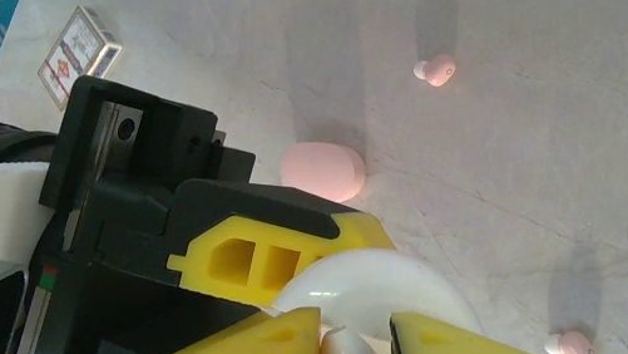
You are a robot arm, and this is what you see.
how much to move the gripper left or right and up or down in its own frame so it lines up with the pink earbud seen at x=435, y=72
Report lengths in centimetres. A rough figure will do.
Right 5 centimetres, down 2 centimetres
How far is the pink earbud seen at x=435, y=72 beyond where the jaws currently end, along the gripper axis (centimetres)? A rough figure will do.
24 centimetres
